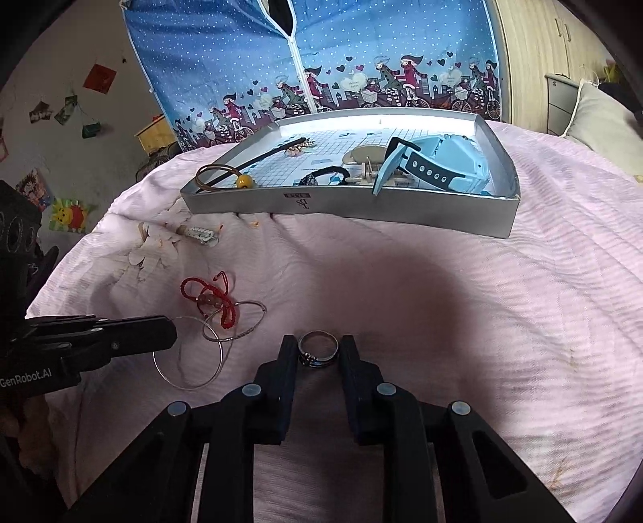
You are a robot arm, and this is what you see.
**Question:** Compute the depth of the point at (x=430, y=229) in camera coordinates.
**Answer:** 0.152m from the camera.

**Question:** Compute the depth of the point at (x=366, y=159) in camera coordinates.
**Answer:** 0.176m from the camera.

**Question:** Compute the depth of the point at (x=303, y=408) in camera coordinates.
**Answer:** 0.103m from the camera.

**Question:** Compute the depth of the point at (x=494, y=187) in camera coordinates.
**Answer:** 0.170m from the camera.

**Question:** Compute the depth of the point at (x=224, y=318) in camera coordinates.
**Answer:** 0.156m from the camera.

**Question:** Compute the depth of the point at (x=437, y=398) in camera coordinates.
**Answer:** 0.089m from the camera.

